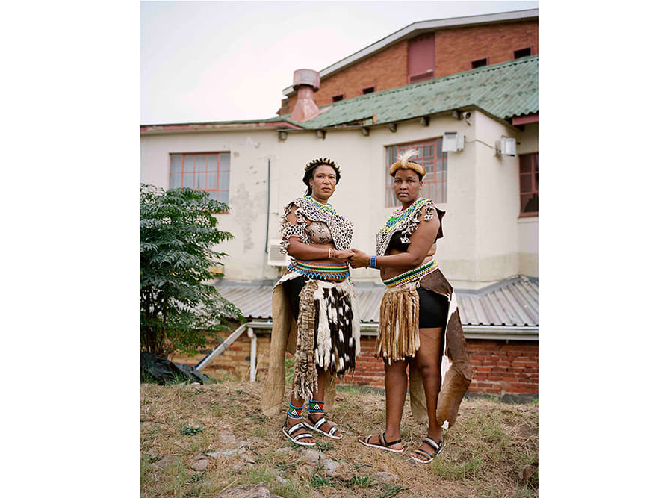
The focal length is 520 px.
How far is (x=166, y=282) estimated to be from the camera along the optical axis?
15.3 feet

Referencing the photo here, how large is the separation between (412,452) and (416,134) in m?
4.04

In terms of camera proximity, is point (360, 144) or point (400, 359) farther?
point (360, 144)

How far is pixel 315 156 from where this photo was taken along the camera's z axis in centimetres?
605

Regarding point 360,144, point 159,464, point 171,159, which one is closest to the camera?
point 159,464

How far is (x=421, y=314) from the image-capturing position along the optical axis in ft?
9.85

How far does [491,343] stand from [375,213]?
186cm

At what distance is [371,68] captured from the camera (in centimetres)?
660

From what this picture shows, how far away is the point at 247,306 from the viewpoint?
5309 mm

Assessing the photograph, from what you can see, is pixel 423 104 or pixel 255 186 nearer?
pixel 255 186

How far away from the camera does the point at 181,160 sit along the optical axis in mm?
5146

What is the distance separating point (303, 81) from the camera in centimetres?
550

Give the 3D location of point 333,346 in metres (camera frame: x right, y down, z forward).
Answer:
(0.01, 0.59, 3.15)

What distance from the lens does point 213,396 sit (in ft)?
13.2

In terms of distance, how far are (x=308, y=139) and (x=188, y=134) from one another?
1.42 m

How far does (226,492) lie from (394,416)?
1.05 metres

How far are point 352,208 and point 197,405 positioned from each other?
2.88 metres

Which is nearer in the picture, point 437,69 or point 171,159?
point 171,159

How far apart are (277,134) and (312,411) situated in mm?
3514

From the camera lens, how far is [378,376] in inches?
213

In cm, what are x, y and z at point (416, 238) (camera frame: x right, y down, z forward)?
(48, -6, 295)

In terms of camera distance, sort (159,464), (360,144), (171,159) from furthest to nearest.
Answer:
(360,144), (171,159), (159,464)

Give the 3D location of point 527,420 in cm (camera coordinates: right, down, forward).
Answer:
(138, 121, 363)
